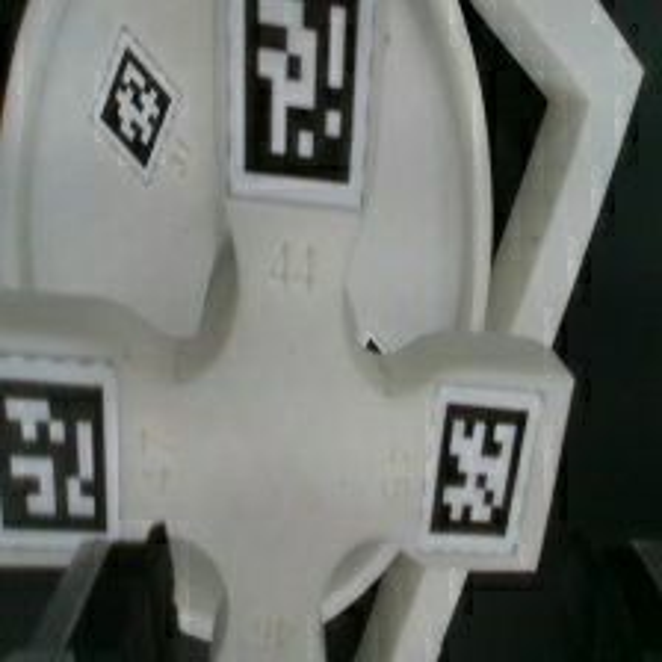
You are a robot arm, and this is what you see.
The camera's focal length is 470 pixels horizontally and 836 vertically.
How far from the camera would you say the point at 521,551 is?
Maybe 11.7 centimeters.
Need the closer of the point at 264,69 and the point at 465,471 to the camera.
The point at 264,69, by the look of it.
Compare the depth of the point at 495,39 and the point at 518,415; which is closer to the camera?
The nearer one is the point at 518,415.
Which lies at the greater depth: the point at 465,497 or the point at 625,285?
The point at 625,285 is more distant.
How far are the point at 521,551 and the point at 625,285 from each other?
About 17.8 centimeters.
